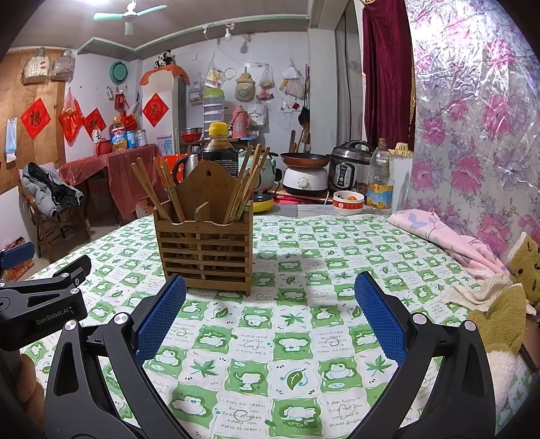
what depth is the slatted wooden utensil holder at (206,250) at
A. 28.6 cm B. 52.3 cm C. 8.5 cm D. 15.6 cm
A
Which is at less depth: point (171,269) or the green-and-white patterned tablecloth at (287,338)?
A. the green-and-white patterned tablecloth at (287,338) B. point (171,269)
A
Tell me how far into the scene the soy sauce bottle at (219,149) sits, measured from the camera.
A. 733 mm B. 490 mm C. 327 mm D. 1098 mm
C
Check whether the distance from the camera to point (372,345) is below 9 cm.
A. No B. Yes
A
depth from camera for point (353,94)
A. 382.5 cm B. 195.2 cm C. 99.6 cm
B
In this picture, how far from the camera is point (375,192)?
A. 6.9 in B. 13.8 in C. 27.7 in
C
